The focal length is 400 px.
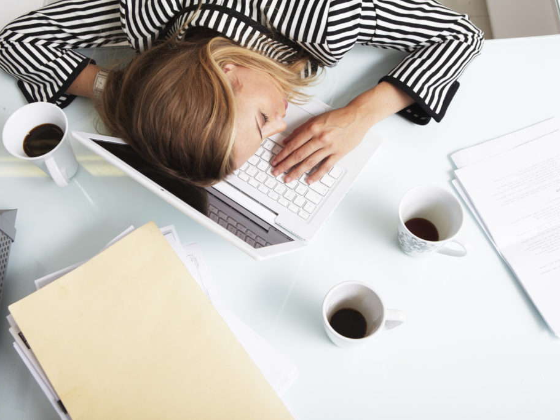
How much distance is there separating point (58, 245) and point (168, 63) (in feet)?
1.37

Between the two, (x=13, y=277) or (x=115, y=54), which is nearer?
(x=13, y=277)

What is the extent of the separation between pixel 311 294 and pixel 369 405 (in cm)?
21

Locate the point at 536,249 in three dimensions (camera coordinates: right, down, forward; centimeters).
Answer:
(48, 7, 76)

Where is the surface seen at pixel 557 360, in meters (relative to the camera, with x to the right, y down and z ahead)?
(0.48, 0.26, 0.71)

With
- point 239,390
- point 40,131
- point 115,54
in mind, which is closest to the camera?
point 239,390

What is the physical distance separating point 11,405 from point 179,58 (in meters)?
0.68

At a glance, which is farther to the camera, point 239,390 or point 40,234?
point 40,234

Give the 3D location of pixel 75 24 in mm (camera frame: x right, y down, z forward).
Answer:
(-453, -410, 878)

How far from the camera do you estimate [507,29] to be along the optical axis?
138cm

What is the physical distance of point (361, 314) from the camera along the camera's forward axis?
71cm

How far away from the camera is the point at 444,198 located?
710 millimetres

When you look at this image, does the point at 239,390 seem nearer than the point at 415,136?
Yes

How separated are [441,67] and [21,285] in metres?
0.95

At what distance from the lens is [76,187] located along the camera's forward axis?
830mm

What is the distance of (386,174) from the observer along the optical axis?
32.8 inches

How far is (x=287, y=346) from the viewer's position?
72 centimetres

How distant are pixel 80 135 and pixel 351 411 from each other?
26.0 inches

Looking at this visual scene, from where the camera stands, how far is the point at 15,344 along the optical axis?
2.08 feet

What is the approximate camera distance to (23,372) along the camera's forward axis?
0.70 m

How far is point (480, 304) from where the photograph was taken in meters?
0.74

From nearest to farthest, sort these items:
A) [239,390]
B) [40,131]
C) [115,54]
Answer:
[239,390]
[40,131]
[115,54]

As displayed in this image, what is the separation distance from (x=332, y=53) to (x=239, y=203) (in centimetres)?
37
